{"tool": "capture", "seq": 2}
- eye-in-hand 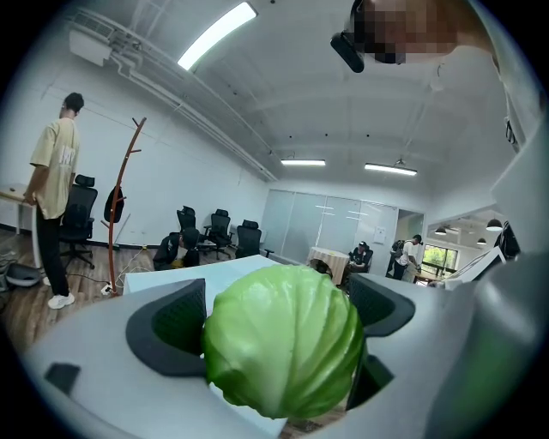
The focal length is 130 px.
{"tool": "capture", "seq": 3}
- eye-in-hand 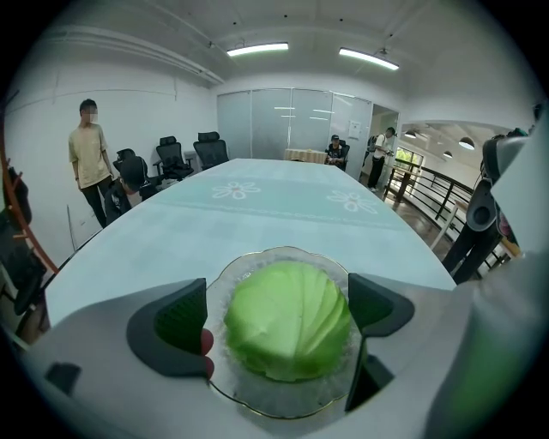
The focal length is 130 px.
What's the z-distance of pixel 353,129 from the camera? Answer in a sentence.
It's about 2.73 m away.
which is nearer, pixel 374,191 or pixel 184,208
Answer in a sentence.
Pixel 184,208 is closer.
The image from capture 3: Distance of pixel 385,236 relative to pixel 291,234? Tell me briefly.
Somewhere around 0.20 m.
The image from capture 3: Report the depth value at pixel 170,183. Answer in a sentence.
It's roughly 2.13 m from the lens.
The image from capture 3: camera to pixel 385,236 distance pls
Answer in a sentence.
It's 0.22 m away.
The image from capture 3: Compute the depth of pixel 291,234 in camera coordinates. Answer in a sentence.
It's 0.23 m away.
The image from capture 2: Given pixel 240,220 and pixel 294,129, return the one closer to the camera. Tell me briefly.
Pixel 294,129.
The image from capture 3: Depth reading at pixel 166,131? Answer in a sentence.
I'd estimate 1.84 m.
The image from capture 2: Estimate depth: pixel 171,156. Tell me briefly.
Approximately 1.98 m.
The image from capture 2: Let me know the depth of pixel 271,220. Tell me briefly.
Roughly 4.59 m from the viewpoint.
